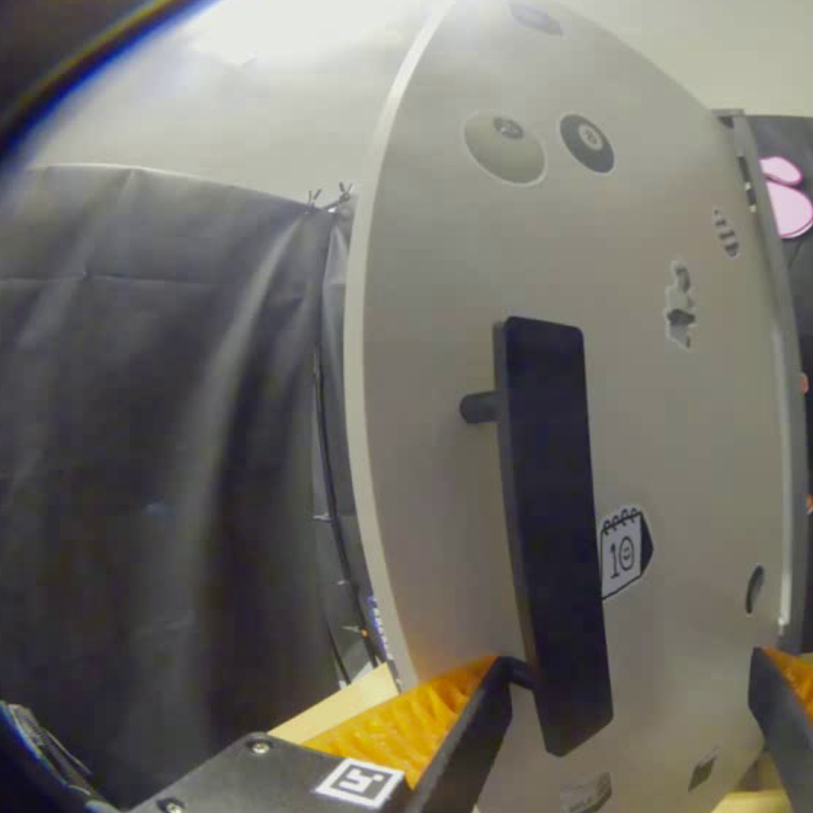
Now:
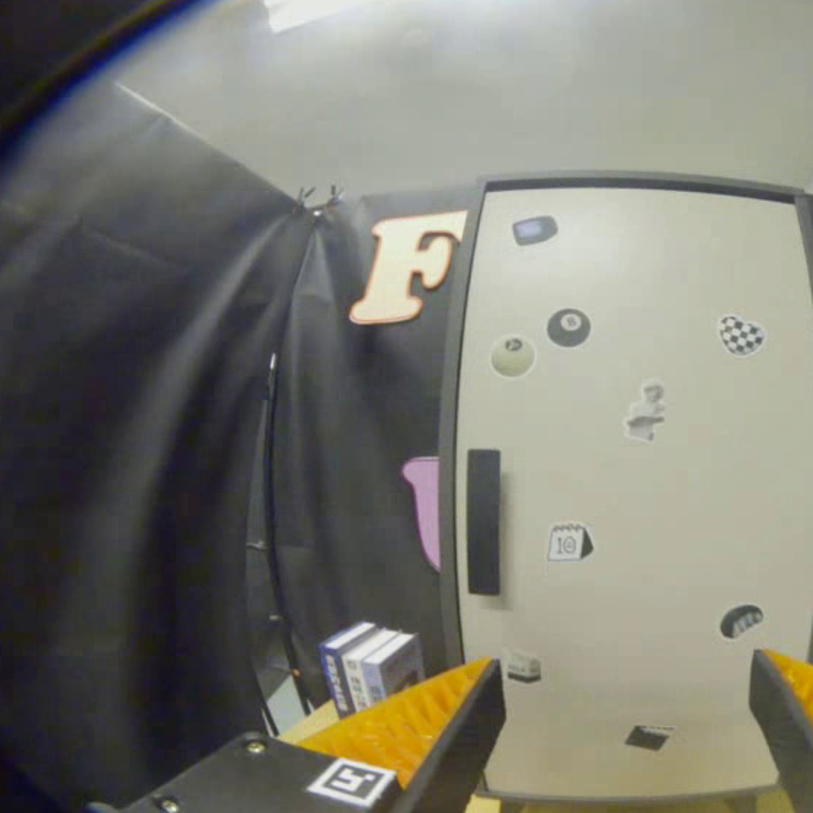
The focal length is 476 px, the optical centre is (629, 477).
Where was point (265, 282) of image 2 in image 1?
[294, 281]
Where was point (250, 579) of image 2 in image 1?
[320, 548]
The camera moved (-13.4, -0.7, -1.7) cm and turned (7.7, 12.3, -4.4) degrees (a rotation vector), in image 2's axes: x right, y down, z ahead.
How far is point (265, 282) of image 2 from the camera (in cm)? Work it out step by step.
In image 1: (294, 281)
Lens distortion: too large to triangulate
Depth ≈ 77.8 cm
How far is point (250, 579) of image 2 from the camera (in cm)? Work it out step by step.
In image 1: (320, 548)
Lens distortion: too large to triangulate
Depth ≈ 80.7 cm
